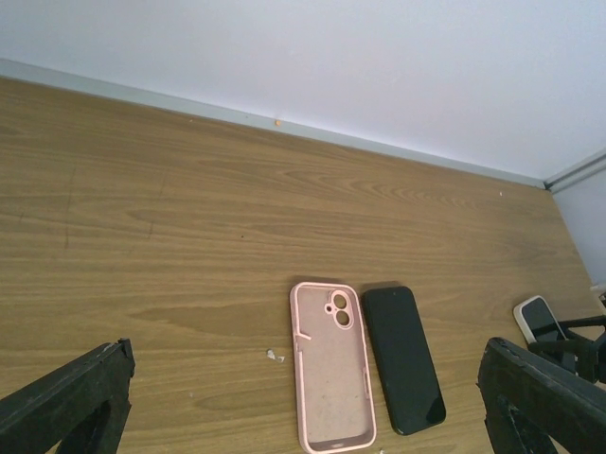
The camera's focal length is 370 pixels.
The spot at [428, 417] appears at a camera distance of 0.377m.
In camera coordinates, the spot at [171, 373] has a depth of 0.292m.
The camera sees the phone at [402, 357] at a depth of 0.391m.
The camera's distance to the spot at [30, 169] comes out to 0.306m.
